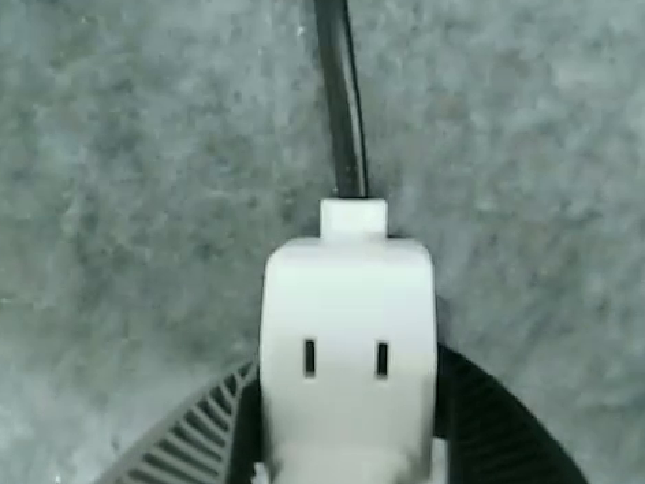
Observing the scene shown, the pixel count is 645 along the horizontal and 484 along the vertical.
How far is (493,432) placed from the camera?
0.308 feet

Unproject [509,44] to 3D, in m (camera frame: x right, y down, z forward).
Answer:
(0.031, -0.033, 0.102)

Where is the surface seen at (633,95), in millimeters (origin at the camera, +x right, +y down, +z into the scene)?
(52, -25, 102)

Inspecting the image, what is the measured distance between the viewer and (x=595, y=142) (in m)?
0.11

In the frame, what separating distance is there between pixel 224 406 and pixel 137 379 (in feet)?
0.10

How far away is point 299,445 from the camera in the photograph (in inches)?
4.07

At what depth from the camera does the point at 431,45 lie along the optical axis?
0.10 meters

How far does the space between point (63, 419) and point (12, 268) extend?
0.113 ft

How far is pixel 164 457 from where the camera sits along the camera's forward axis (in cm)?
9.3

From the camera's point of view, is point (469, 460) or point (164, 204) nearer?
point (469, 460)

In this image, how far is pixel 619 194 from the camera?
0.11m

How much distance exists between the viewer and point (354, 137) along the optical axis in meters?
0.11

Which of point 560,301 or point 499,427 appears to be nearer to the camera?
point 499,427

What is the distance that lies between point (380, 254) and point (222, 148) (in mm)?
35

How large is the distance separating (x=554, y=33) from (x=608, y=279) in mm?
46

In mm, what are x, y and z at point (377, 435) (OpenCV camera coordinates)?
(9, 33, 102)

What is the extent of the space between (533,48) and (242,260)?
0.209 ft

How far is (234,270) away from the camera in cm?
11.9

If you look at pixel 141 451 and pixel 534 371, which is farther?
pixel 534 371

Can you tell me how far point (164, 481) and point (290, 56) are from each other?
70mm

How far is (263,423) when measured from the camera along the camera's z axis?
10.6cm
